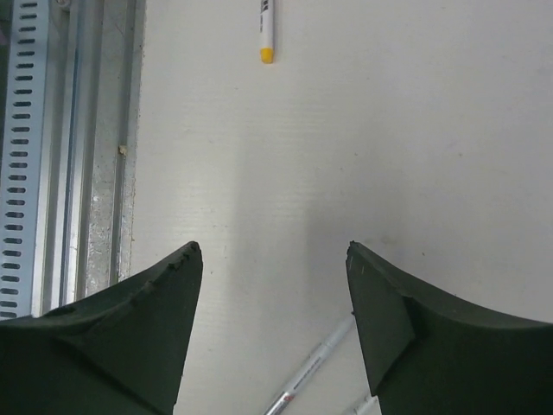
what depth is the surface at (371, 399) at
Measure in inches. 9.4 in.
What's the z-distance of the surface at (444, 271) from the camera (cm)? 24.3 cm.
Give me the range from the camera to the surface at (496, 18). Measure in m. 0.245 m.
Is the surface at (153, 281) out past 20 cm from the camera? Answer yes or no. No.
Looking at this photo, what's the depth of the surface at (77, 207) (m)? 0.283 m.
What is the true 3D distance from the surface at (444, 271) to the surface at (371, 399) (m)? 0.106 m.
